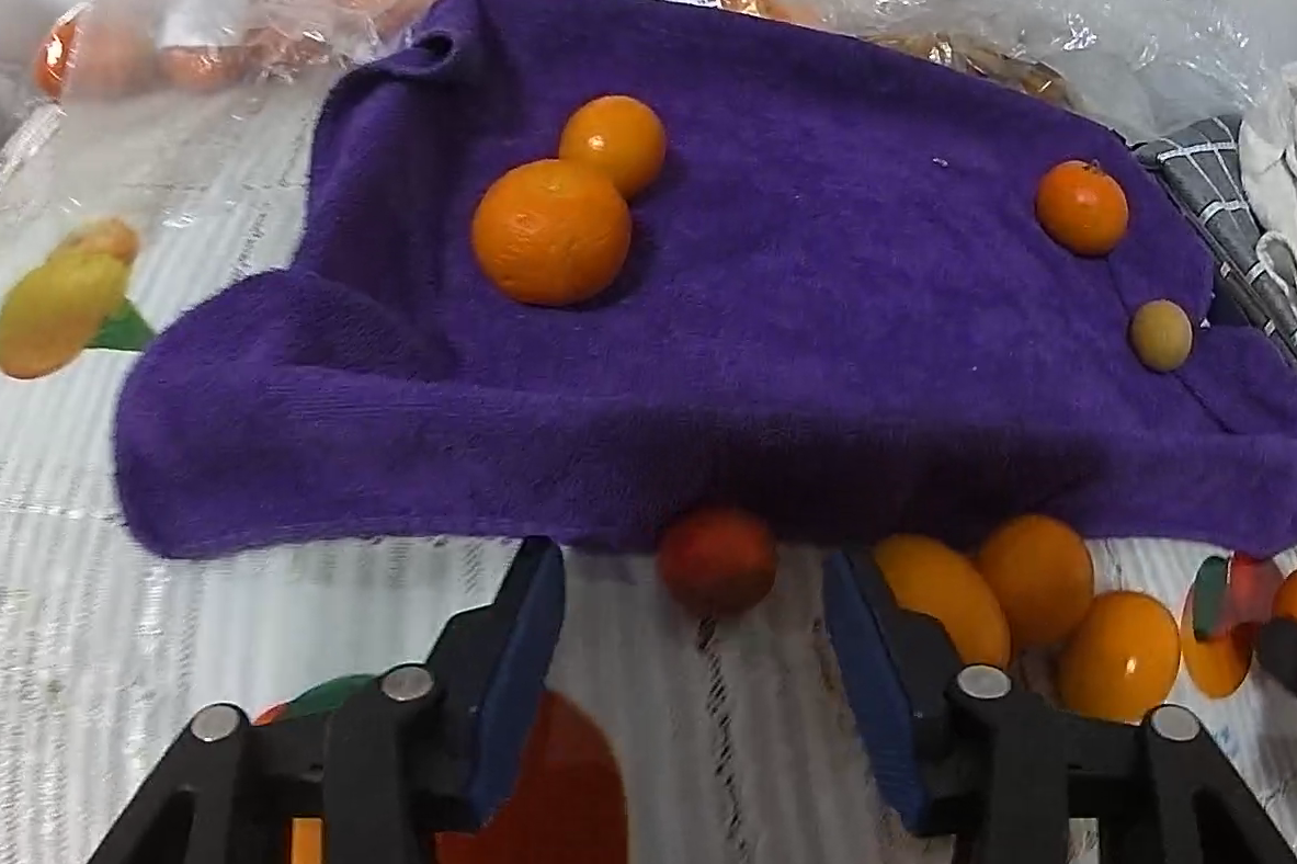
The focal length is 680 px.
In terms of distance to the camera, between the grey checked cloth and the orange located at x=555, y=226 the larger belongs to the grey checked cloth.
In reality, the orange located at x=555, y=226 is 0.039 m wide.
